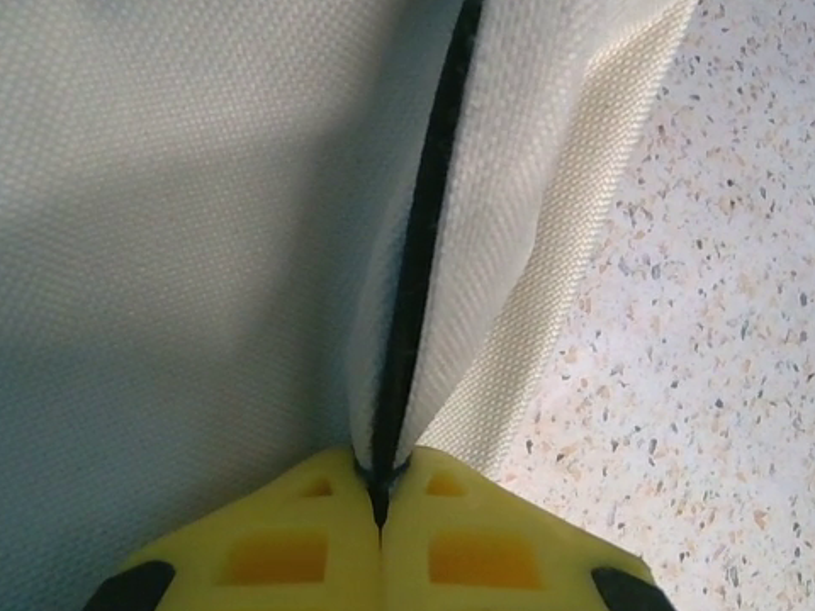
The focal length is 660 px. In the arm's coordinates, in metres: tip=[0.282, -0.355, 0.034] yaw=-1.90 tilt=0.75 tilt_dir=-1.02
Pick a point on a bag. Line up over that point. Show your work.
Bag: at (508, 168)
Going straight down, the gripper lands at: (315, 461)
Error right in the picture ~ 0.009 m
Error up in the picture ~ 0.044 m
Picture right, in the arm's axes = (cos(yaw), sin(yaw)) = (cos(-1.90), sin(-1.90)) = (-0.323, -0.946)
Picture up, in the arm's axes = (-sin(yaw), cos(yaw)) = (0.946, -0.323)
Move = error right * picture right + error up * picture up = 0.009 * (-0.323, -0.946) + 0.044 * (0.946, -0.323) = (0.039, -0.023) m
Goal = tip + move = (0.282, -0.355) + (0.039, -0.023) = (0.321, -0.378) m
Distance to move = sqrt(0.039**2 + (-0.023)**2) = 0.045 m
Already lined up (within 0.02 m)? 0.045 >= 0.02, so no
